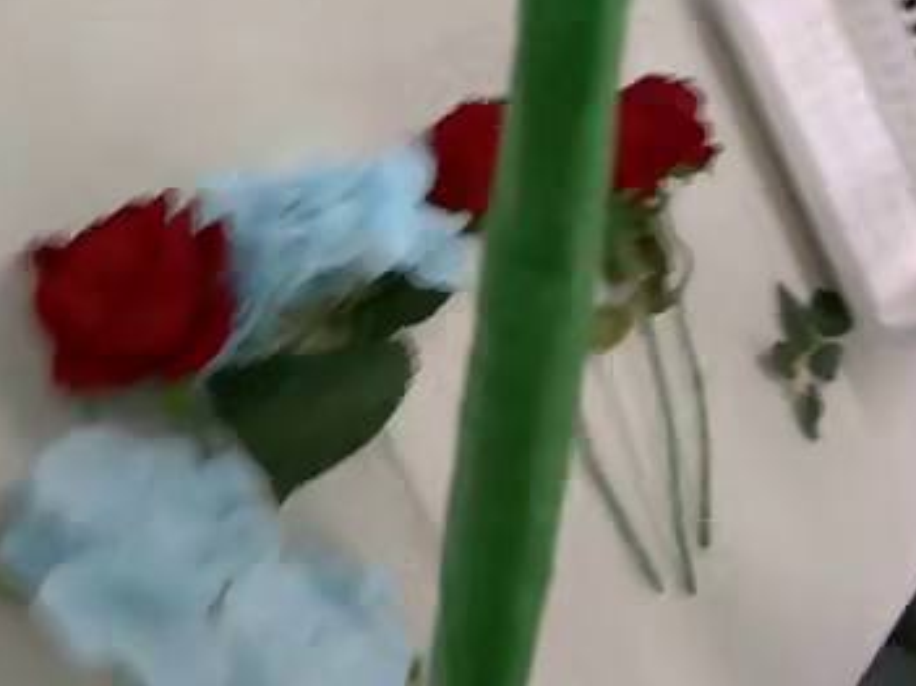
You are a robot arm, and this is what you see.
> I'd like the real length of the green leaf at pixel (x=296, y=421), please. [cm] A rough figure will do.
Best guess, 8 centimeters.
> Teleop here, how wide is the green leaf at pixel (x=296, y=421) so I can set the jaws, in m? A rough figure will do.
Probably around 0.05 meters.
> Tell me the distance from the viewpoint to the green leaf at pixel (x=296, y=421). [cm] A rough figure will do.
It's about 42 centimeters away.
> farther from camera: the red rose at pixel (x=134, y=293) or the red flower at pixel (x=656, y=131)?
My answer is the red flower.
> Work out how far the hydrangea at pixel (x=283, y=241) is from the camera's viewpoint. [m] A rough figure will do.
Estimated at 0.42 meters.
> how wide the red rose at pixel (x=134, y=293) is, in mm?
Roughly 78 millimeters.
